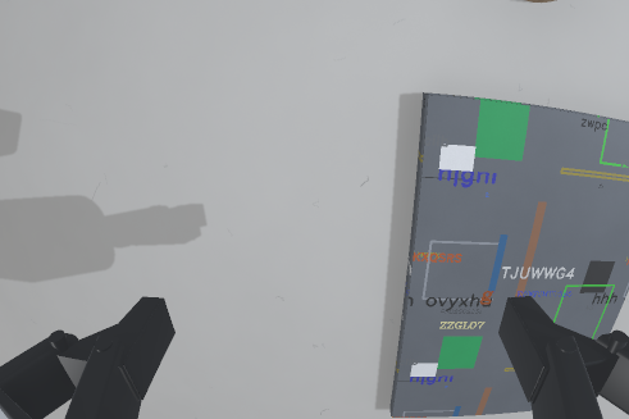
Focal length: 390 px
The distance separating the book from the fingertips is 5.4 inches.
To center on the point at (400, 13), the arm must translate right.
Looking down the gripper's axis, the fingertips are behind the point at (400, 13) by 4.5 inches.
